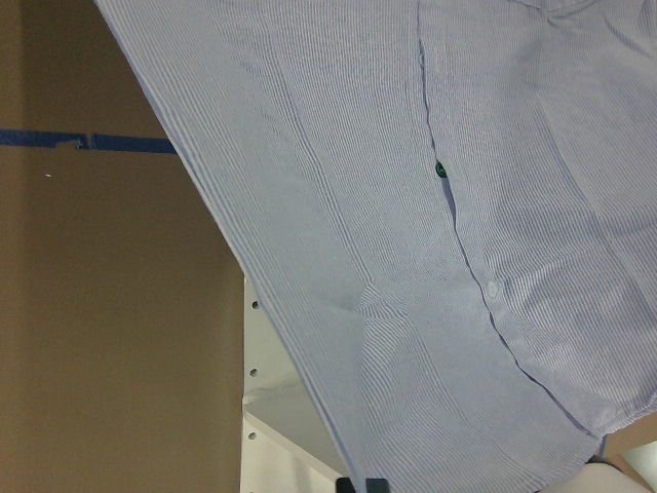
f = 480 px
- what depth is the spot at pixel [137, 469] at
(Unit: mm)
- It's roughly 384 mm from the lens.
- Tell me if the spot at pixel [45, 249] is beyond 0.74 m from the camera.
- no
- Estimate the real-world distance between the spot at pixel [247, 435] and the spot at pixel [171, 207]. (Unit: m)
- Just about 0.203 m.
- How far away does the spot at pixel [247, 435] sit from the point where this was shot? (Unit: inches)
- It's about 16.1 in away.
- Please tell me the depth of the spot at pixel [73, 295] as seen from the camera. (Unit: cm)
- About 33.8 cm from the camera.
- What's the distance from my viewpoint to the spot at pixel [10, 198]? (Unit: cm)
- Approximately 30.9 cm.
